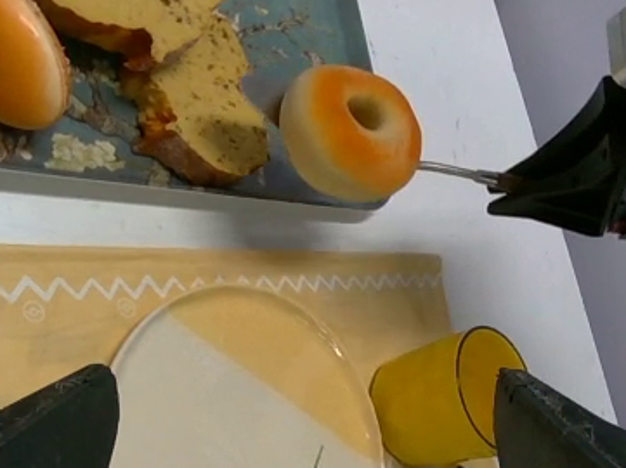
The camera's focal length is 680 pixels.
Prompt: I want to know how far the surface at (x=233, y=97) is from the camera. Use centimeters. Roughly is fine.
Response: ~45cm

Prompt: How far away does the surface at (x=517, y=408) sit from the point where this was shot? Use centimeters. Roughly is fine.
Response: ~13cm

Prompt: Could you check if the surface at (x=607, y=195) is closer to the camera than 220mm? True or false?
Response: False

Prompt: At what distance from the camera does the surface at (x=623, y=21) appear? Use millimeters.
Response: ~357mm

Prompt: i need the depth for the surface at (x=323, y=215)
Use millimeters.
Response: ~518mm

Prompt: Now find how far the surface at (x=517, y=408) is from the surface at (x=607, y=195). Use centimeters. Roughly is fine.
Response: ~33cm

